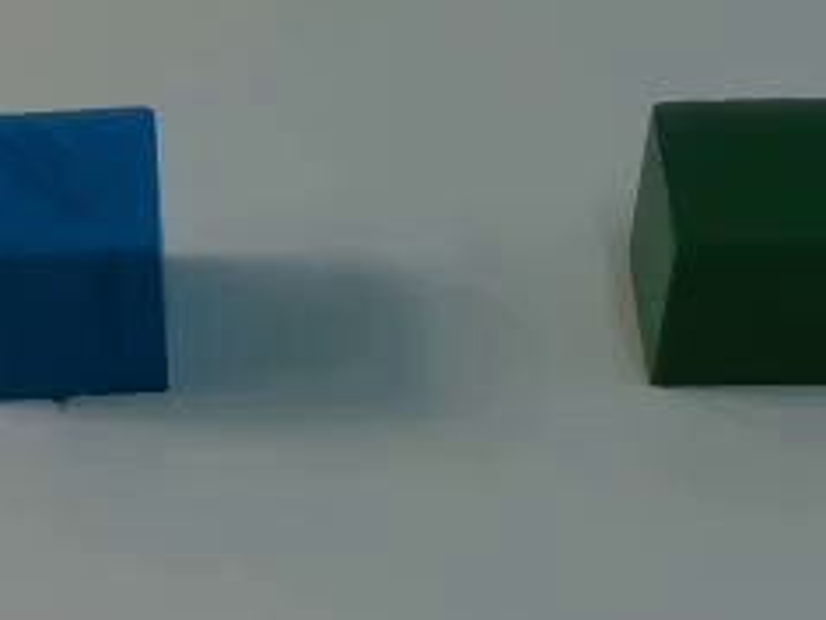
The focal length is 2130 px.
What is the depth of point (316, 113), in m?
0.601
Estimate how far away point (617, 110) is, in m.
0.597
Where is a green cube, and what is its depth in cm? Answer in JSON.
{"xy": [757, 236], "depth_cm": 49.0}
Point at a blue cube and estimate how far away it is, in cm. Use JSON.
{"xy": [61, 250], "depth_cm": 49.2}
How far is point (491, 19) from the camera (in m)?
0.626
